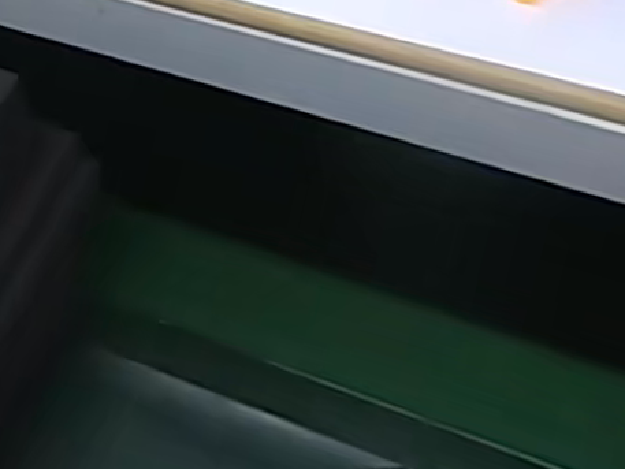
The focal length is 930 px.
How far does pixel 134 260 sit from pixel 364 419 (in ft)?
0.865

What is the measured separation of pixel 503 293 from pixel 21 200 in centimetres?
50.4

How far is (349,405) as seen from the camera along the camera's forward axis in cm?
90.8

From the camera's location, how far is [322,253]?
37.55 inches

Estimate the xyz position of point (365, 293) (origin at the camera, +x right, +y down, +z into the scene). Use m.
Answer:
(0.049, 0.057, 0.961)

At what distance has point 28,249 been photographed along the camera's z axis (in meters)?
0.639

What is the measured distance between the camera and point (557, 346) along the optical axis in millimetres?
920

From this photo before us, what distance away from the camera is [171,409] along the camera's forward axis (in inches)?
31.38

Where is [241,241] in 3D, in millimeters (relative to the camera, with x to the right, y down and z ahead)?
(-74, 6, 937)

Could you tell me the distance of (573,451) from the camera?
0.915m

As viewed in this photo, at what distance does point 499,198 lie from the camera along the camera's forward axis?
0.924m

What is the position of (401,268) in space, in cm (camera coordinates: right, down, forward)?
(8.4, 3.2, 95.7)

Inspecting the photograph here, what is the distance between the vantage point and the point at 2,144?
0.572 metres

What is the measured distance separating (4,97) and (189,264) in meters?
0.383

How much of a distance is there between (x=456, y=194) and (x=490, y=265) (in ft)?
0.248

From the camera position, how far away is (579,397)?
0.914 meters

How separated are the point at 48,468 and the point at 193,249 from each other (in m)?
0.248
